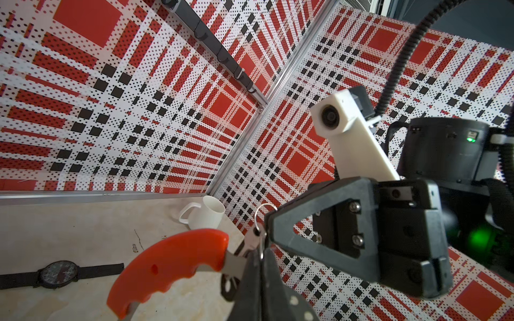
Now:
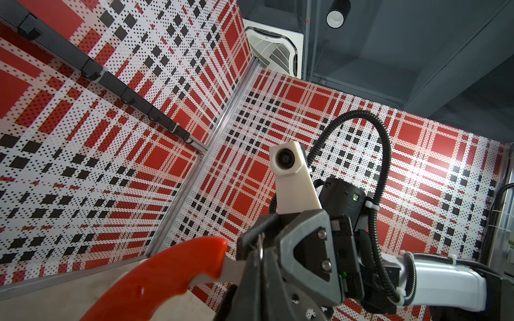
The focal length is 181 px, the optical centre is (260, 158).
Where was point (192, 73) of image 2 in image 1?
[262, 9]
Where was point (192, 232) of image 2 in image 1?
[246, 182]
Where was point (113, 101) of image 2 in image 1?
[187, 38]
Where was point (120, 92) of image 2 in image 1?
[194, 26]
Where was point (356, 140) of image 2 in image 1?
[464, 106]
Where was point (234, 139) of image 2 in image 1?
[296, 94]
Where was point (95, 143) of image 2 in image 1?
[171, 82]
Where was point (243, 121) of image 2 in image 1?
[310, 74]
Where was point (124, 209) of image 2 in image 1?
[192, 150]
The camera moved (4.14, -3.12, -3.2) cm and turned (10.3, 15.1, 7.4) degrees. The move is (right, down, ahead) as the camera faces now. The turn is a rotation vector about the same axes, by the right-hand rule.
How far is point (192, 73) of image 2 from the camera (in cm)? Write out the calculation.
In image 1: (262, 9)
Lens distortion: small, but non-square pixels can throw off triangulation
Depth by eye ≈ 60.1 cm
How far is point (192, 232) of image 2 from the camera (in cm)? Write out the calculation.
In image 1: (246, 182)
Lens distortion: small
Corrected for the turn = (246, 182) rotated by (-10.3, -15.1, -7.4) degrees = (200, 224)
Parallax in x = 200 − 192 = 8 px, too small to triangulate
Depth by eye ≈ 75.5 cm
